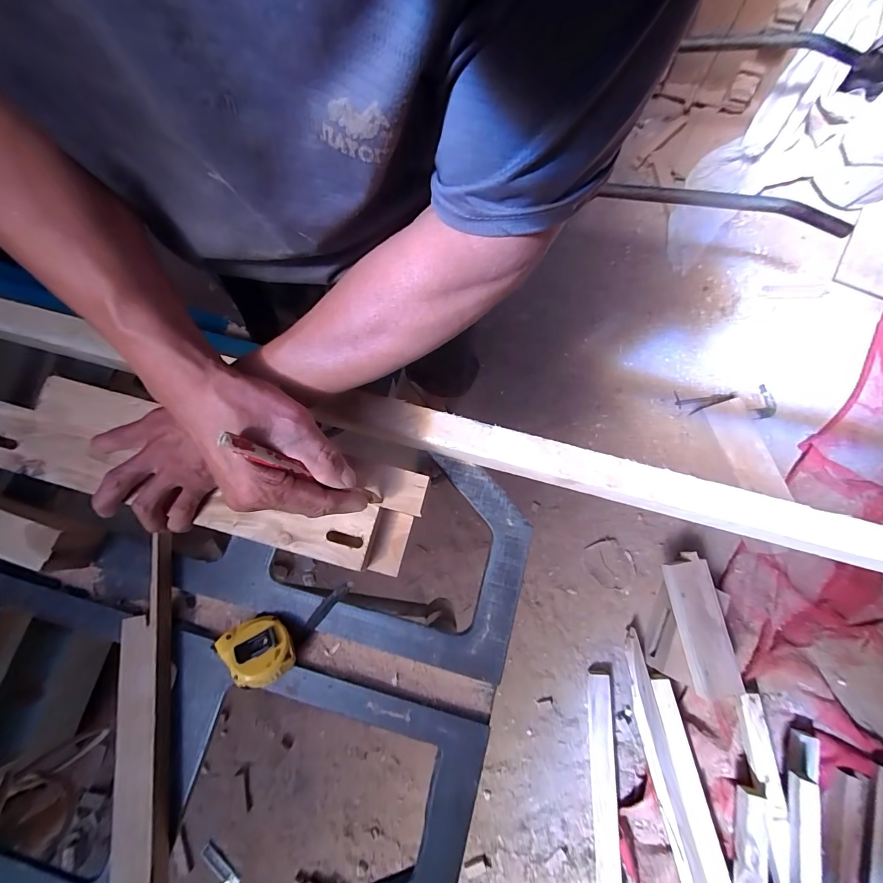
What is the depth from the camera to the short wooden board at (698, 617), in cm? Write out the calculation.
Edge pixels: (684, 553), (725, 698)
Physical size across the line of sight: about 39.5 cm
Size in the image = sqrt((725 - 684)^2 + (698 - 553)^2) = 151 px
Focal length: about 390 px
Depth = focal length * physical size / size in the image = 390 * 39.5 / 151 = 102.0 cm
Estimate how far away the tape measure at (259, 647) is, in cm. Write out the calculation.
Edge pixels: (227, 670), (289, 633)
Physical size across the line of sight: about 6.6 cm
Size in the image = sqrt((289 - 227)^2 + (670 - 633)^2) = 72 px
Depth = focal length * physical size / size in the image = 390 * 6.6 / 72 = 35.8 cm
